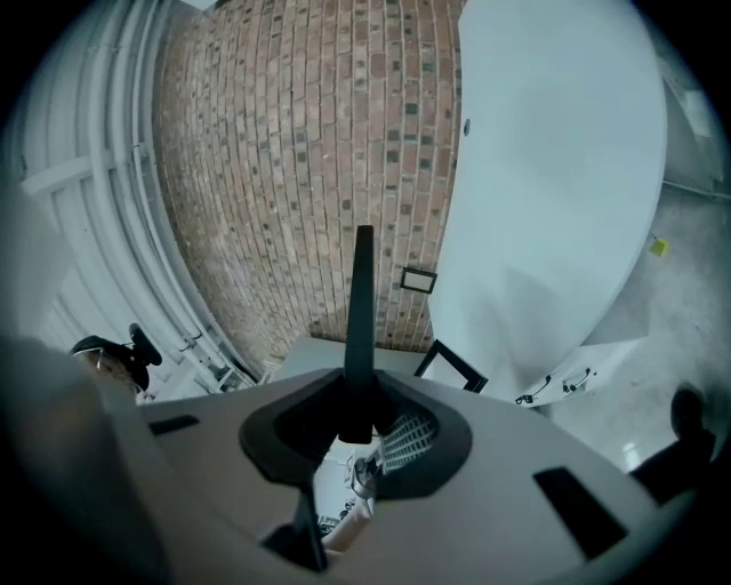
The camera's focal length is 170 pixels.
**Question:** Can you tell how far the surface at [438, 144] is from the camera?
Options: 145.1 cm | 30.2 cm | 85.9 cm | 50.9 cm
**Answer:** 50.9 cm

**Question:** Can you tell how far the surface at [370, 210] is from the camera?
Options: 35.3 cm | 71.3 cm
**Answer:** 71.3 cm

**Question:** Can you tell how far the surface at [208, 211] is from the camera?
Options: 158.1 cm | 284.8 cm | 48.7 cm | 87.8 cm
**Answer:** 87.8 cm

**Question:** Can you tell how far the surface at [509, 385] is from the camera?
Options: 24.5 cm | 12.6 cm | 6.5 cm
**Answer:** 24.5 cm

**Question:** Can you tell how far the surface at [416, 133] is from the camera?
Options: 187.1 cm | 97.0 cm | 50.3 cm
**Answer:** 50.3 cm

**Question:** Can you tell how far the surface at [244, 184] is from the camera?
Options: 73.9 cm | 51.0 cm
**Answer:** 73.9 cm

